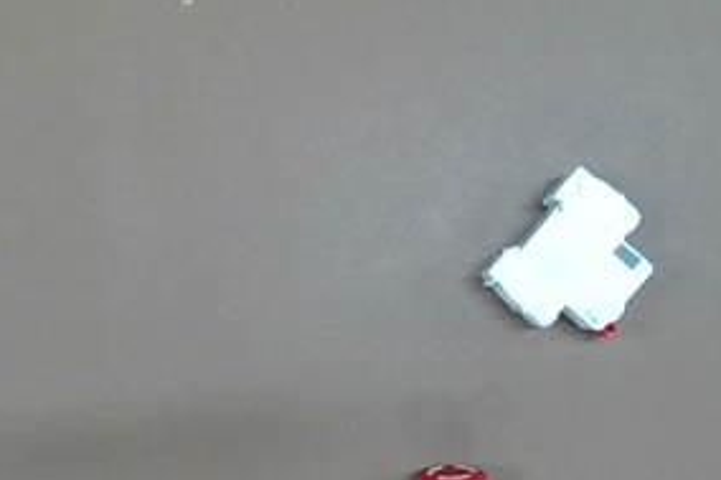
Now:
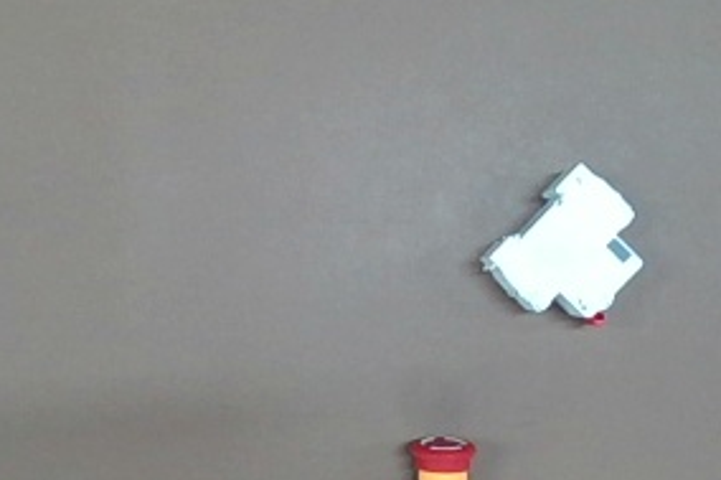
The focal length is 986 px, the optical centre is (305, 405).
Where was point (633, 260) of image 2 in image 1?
[642, 265]
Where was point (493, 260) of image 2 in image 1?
[493, 274]
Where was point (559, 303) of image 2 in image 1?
[567, 315]
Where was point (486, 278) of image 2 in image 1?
[487, 293]
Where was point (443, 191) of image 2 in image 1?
[436, 205]
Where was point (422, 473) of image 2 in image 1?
out of view
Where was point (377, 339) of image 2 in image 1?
[375, 365]
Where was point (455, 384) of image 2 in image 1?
[462, 408]
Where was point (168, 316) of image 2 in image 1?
[155, 353]
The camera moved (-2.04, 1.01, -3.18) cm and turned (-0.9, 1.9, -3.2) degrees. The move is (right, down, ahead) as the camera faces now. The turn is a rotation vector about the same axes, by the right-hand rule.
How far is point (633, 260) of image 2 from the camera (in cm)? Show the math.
Same point in image 1: (642, 265)
Lens distortion: small
Without the rotation = (642, 265) rotated by (0.9, -1.9, 3.2) degrees = (614, 269)
Parallax in x = 614 − 633 = -19 px
Pixels from centre = 614 − 305 = 309 px
Depth = (focal length × move right − pixels from centre × move ahead) ÷ parallax = (986 × (-2.04) − 309 × (-3.18)) ÷ (-19) = (-2011.44 − (-982.62)) ÷ (-19) = -1028.82 ÷ (-19) = 54.1 cm
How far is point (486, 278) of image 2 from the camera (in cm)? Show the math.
Same point in image 1: (487, 293)
Lens distortion: small
Without the rotation = (487, 293) rotated by (0.9, -1.9, 3.2) degrees = (460, 287)
Parallax in x = 460 − 486 = -26 px
Pixels from centre = 460 − 305 = 155 px
Depth = (focal length × move right − pixels from centre × move ahead) ÷ parallax = (986 × (-2.04) − 155 × (-3.18)) ÷ (-26) = (-2011.44 − (-492.9)) ÷ (-26) = -1518.54 ÷ (-26) = 58.4 cm
